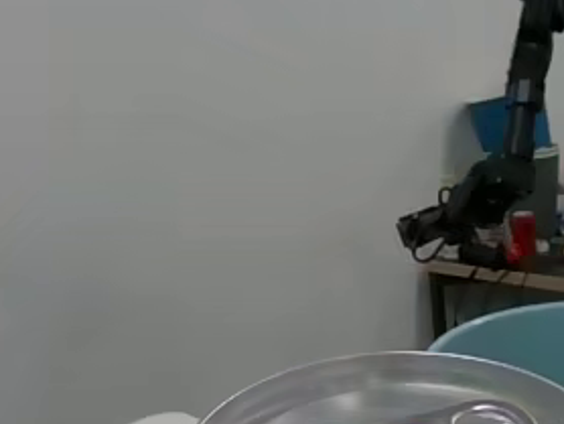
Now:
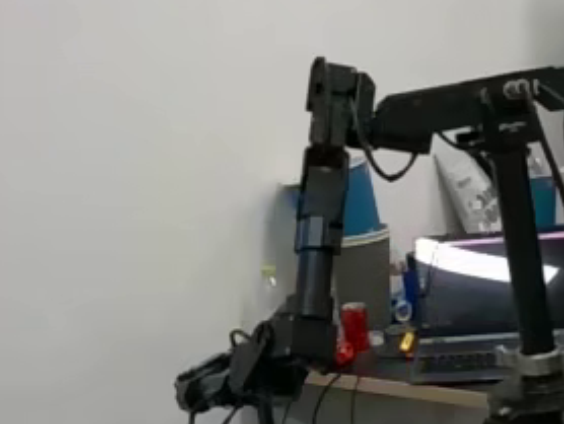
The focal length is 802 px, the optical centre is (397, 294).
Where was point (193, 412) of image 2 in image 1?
[414, 246]
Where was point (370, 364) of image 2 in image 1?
[536, 264]
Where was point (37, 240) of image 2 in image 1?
[264, 135]
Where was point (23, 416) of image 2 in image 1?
[246, 282]
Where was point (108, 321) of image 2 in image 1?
[315, 210]
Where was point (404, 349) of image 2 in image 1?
out of view
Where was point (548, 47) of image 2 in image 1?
out of view
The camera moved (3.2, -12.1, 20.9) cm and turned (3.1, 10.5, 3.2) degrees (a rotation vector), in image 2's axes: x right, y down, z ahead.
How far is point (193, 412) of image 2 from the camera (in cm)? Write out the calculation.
Same point in image 1: (414, 246)
Lens distortion: small
Without the rotation = (414, 246) rotated by (-3.1, -10.5, -3.2) degrees = (264, 292)
Shift in y = 292 - 412 = -120 px
Pixels from centre = 292 - 294 = -2 px
Depth = (focal length · move down - pixels from centre · move ahead) / shift = (802 · (-12.1) - (-2) · 20.9) / (-120) = (-9704.2 - (-41.8)) / (-120) = -9662.4 / (-120) = 80.5 cm
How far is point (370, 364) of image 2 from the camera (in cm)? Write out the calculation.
Same point in image 1: (536, 264)
Lens distortion: small
Without the rotation = (536, 264) rotated by (-3.1, -10.5, -3.2) degrees = (387, 304)
Shift in y = 304 - 364 = -60 px
Pixels from centre = 304 - 294 = 10 px
Depth = (focal length · move down - pixels from centre · move ahead) / shift = (802 · (-12.1) - 10 · 20.9) / (-60) = (-9704.2 - 209) / (-60) = -9913.2 / (-60) = 165.2 cm
